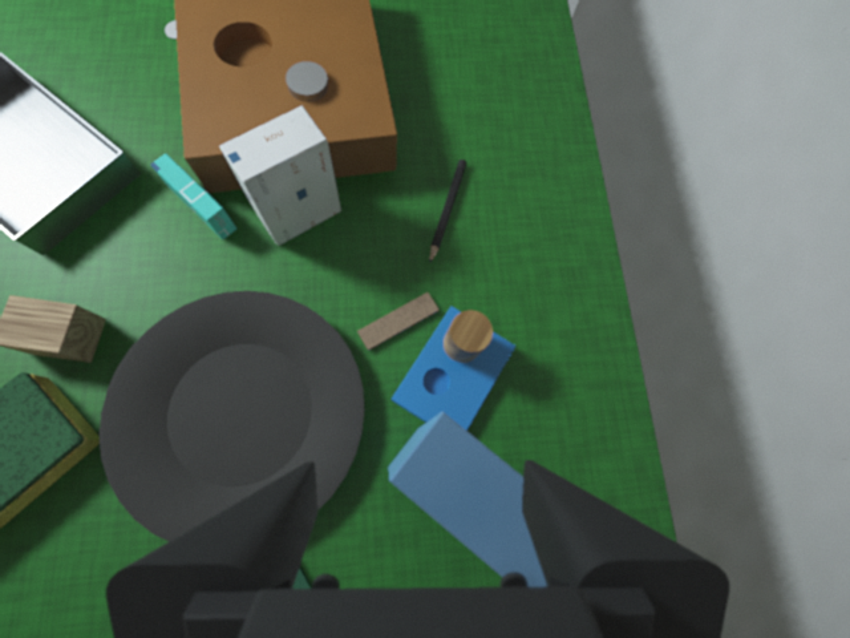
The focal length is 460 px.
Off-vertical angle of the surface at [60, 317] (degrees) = 90 deg
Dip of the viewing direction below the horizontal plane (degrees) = 73 deg
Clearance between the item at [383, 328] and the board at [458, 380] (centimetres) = 0.7cm
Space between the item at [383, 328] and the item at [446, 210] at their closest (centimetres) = 2.6cm
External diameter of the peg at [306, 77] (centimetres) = 3.2cm
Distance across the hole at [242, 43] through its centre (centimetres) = 4.6cm
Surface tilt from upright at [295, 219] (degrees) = 0 deg
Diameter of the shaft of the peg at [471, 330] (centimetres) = 3.0cm
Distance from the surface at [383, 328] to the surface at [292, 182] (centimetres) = 12.5cm
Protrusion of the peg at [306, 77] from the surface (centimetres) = 0.8cm
